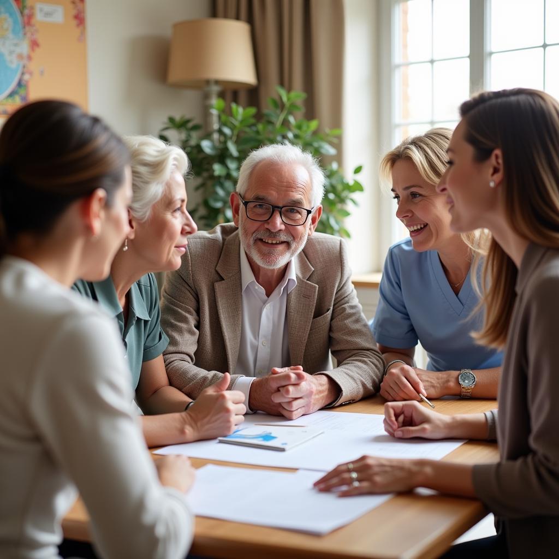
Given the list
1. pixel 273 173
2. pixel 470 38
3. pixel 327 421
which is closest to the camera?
pixel 327 421

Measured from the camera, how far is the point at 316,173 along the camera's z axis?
2.37m

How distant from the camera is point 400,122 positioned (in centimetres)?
431

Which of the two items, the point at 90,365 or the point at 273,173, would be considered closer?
the point at 90,365

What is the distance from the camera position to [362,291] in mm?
4023

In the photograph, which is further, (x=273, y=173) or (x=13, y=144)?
(x=273, y=173)

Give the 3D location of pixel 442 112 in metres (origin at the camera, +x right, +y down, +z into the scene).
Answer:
(0.93, -0.96, 4.16)

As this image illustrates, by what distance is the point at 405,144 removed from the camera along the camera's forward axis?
2305 mm

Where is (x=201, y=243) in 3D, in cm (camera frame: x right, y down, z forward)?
(-25, -11, 230)

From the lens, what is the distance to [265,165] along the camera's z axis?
229cm

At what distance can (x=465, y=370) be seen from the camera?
6.61 ft

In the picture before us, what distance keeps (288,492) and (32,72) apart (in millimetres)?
3173

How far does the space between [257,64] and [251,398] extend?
118 inches

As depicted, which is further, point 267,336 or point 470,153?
point 267,336

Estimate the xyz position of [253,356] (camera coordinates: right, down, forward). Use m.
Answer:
(-0.08, 0.24, 2.29)

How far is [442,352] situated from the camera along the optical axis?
2.33 metres

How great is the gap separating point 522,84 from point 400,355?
2117 millimetres

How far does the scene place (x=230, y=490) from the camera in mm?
1295

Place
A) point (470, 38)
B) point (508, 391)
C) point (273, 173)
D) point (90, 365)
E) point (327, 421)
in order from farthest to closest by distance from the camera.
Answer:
1. point (470, 38)
2. point (273, 173)
3. point (327, 421)
4. point (508, 391)
5. point (90, 365)

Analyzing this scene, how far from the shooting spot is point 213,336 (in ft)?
7.26

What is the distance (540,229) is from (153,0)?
3.58 m

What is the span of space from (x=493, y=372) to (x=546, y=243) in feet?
2.60

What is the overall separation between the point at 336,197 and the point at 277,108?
64cm
